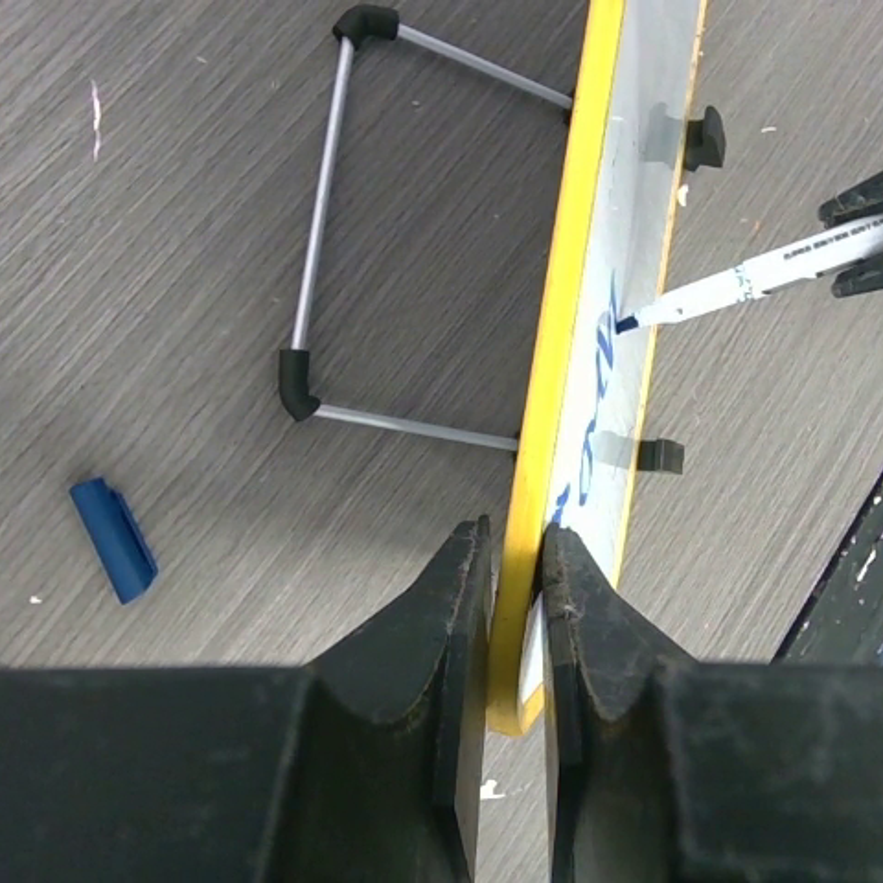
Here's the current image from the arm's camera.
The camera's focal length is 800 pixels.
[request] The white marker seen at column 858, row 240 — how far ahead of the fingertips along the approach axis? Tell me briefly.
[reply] 7.3 centimetres or so.
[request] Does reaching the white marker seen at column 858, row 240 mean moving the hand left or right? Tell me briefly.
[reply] Right, that's it.
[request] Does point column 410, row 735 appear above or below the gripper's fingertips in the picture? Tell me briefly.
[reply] Point column 410, row 735 appears below the gripper's fingertips in the picture.
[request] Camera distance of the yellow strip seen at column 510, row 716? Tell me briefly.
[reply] Approximately 12.9 centimetres.
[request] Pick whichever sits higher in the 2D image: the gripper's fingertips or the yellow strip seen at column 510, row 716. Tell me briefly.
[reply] In the 2D image, the gripper's fingertips appear higher than the yellow strip seen at column 510, row 716.
